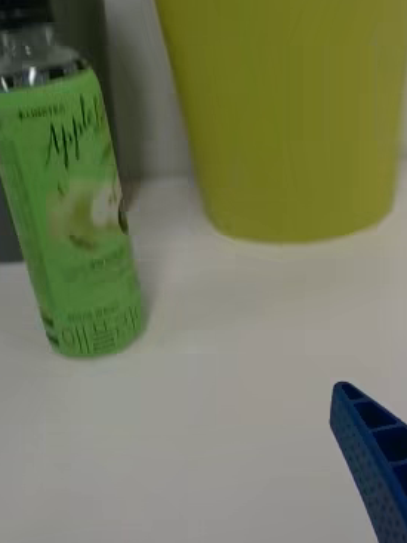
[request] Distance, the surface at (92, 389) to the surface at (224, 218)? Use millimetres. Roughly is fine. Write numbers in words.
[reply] One hundred ninety-nine millimetres
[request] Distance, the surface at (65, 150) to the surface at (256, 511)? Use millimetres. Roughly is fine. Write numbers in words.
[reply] One hundred eighty-seven millimetres
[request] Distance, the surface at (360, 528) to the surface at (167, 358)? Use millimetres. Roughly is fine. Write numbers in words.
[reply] One hundred forty-four millimetres
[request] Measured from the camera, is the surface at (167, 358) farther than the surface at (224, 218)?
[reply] No
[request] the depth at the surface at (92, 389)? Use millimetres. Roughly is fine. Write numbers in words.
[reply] Three hundred twenty-six millimetres
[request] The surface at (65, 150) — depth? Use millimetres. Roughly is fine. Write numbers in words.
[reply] Two hundred eighty-four millimetres
